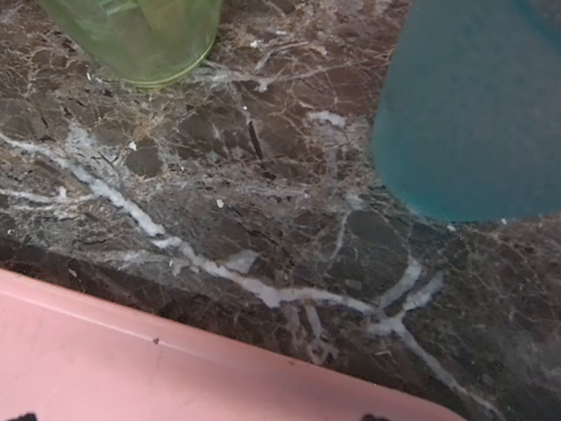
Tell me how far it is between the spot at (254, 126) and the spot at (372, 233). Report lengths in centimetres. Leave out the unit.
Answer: 6.4
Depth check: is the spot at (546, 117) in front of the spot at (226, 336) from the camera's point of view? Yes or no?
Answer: yes
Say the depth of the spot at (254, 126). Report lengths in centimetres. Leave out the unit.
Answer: 19.4
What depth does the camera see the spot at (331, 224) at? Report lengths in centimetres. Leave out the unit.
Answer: 18.8
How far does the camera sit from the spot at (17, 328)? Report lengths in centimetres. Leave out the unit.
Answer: 16.6
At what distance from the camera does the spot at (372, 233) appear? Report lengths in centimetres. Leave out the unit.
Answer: 18.9
